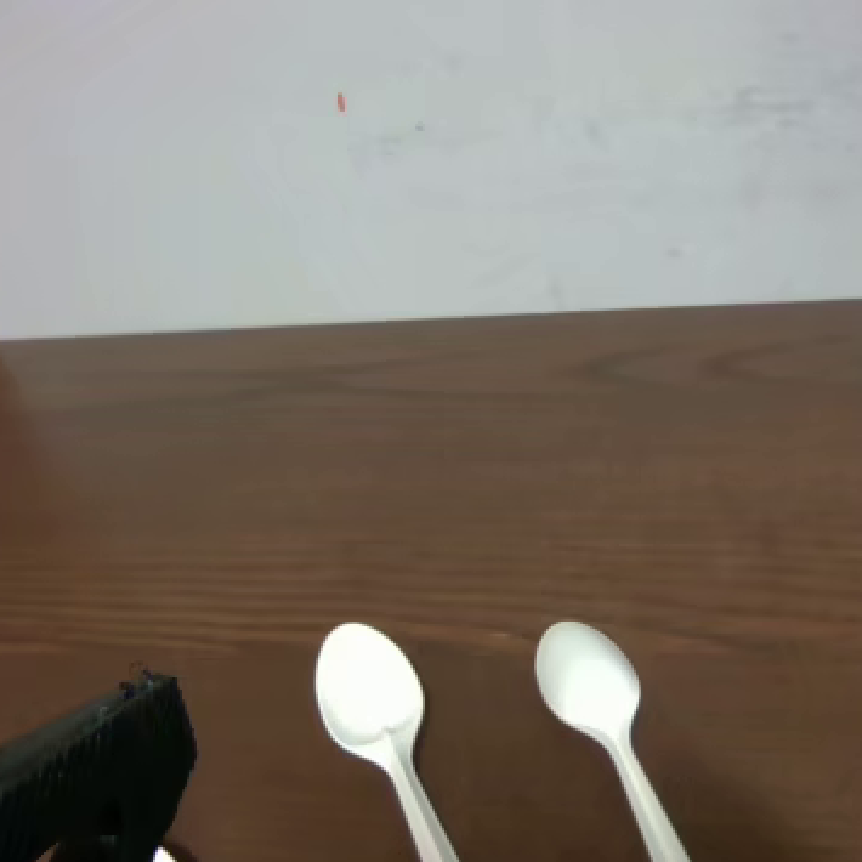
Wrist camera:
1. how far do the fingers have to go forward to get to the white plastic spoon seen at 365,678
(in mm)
About 161 mm along the axis.
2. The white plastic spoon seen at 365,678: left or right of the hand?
Going by the photo, left.
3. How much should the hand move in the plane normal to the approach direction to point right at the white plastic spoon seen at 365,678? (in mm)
You'd move 70 mm left and 144 mm down.
